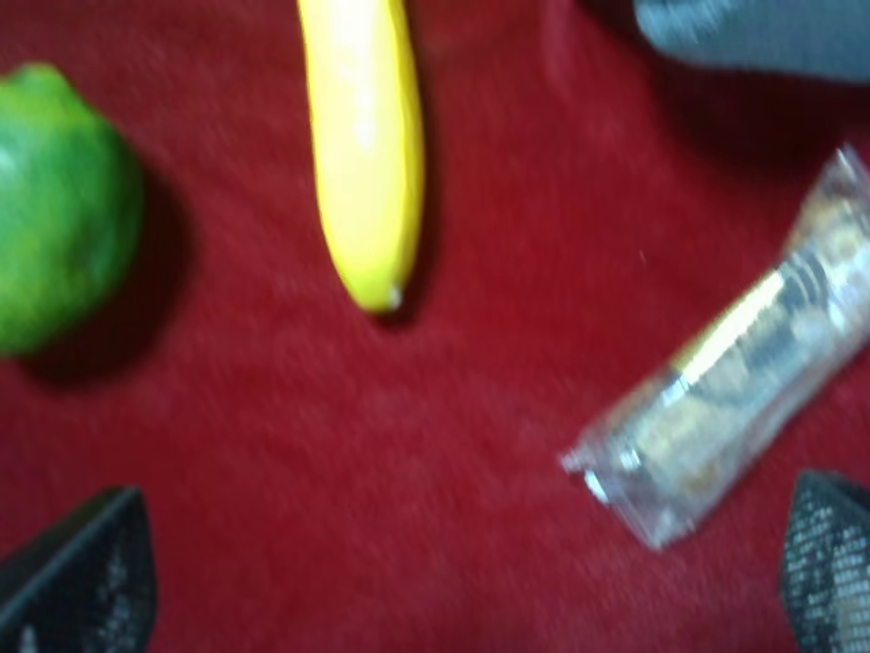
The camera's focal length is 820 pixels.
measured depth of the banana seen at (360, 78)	25 cm.
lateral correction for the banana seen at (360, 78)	Left.
